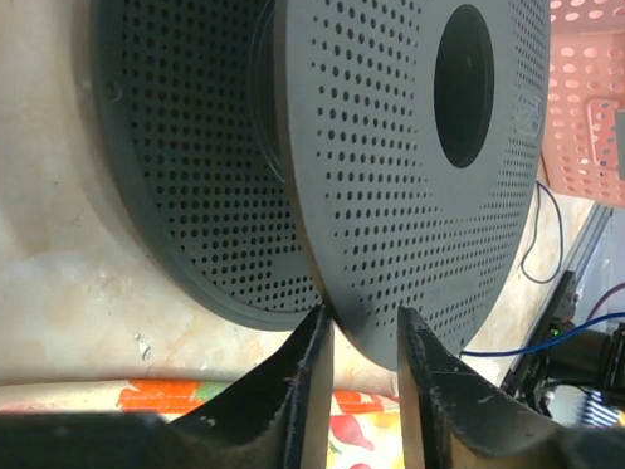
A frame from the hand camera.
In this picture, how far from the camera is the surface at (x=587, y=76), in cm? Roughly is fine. ~37 centimeters.
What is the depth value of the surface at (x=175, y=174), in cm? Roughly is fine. ~17 centimeters.
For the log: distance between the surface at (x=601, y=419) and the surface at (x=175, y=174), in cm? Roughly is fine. ~59 centimeters.
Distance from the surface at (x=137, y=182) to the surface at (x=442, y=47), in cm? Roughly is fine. ~11 centimeters.
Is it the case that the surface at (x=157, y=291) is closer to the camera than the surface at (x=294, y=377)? No.
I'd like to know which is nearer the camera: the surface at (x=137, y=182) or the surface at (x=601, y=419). The surface at (x=137, y=182).
